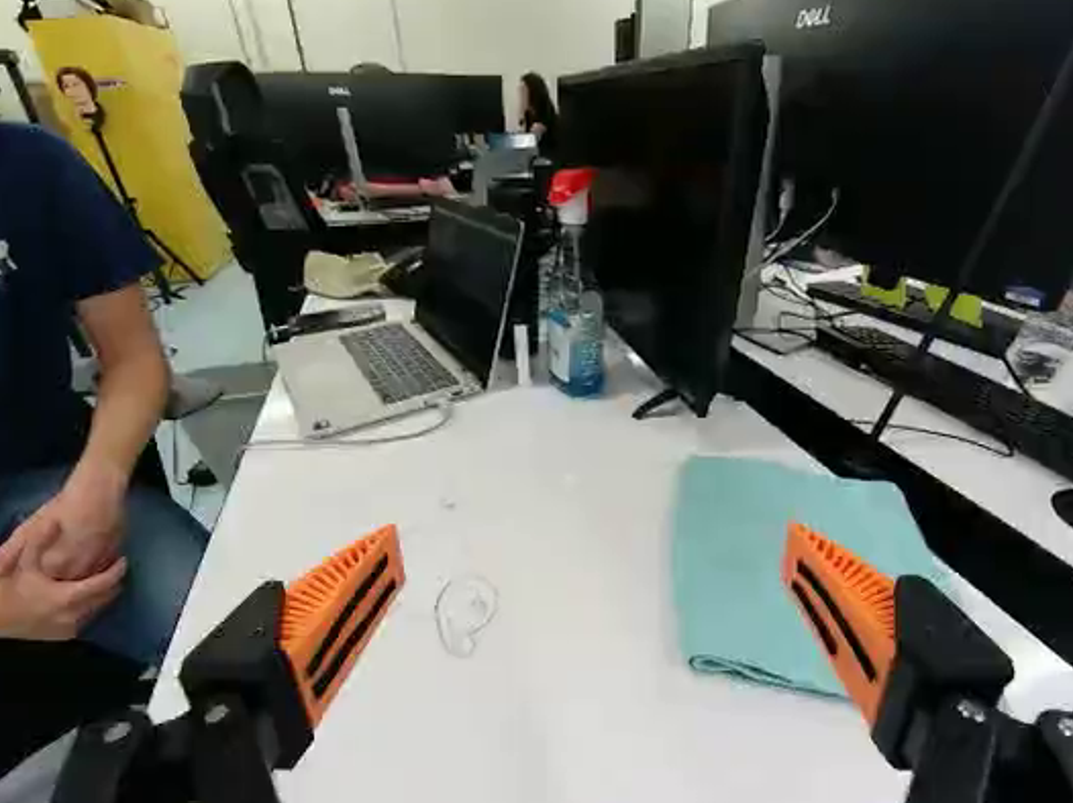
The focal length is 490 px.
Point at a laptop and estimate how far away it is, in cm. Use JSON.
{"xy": [388, 365], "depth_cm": 70.2}
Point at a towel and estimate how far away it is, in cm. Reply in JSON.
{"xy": [770, 583], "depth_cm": 38.4}
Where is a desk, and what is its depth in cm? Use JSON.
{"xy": [555, 757], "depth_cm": 28.6}
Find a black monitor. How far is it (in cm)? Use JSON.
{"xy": [672, 206], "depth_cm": 51.5}
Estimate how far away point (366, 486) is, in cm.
49.6
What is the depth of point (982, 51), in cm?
50.8
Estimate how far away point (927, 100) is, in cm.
57.1
